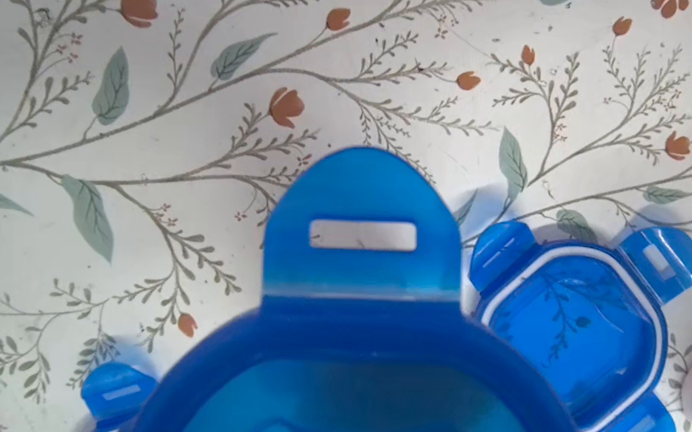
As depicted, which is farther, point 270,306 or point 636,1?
point 636,1

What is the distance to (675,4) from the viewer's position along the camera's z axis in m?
0.207

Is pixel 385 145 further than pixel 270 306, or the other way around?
pixel 385 145

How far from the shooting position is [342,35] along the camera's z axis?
8.46 inches

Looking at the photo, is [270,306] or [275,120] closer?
[270,306]

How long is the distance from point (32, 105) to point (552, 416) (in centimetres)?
23.1

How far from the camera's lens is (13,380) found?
23.2cm

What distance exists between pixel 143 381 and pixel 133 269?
47mm

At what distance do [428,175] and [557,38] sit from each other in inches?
2.97

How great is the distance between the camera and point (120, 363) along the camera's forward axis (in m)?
0.228

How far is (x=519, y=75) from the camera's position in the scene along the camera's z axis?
0.212 meters

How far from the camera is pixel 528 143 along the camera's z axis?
0.700 ft

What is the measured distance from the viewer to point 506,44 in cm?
21.1

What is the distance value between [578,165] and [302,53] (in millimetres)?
125

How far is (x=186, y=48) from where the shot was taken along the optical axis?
0.219 metres

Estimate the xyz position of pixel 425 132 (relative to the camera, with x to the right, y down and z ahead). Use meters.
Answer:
(0.034, -0.033, 0.215)

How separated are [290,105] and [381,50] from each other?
44mm

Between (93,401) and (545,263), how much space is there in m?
0.207

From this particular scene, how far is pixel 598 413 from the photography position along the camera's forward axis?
214 mm

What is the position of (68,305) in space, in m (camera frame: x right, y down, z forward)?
(-0.122, 0.038, 0.229)

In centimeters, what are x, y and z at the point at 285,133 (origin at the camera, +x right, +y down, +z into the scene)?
(-2.5, -3.2, 21.9)
